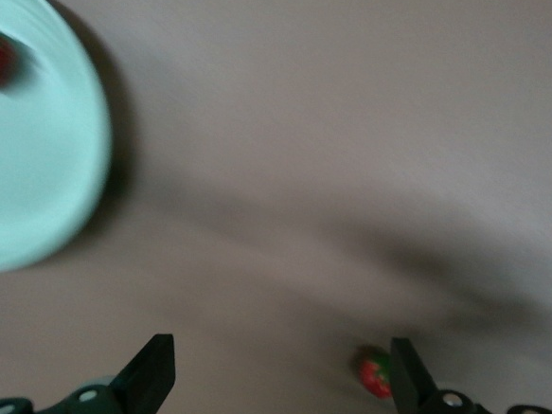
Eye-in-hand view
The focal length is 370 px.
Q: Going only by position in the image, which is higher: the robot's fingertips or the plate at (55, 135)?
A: The plate at (55, 135) is higher in the image.
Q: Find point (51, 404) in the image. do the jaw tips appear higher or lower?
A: In the image, the jaw tips appear higher than point (51, 404).
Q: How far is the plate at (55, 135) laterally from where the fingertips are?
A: Relative to the jaws, the side-to-side position of the plate at (55, 135) is 6.3 in left.
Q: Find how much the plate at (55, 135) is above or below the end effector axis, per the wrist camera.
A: In the eye-in-hand camera, the up/down gap between the gripper's aim and the plate at (55, 135) is 4.4 in up.
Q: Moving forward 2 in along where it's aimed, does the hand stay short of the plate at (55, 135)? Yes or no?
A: Yes
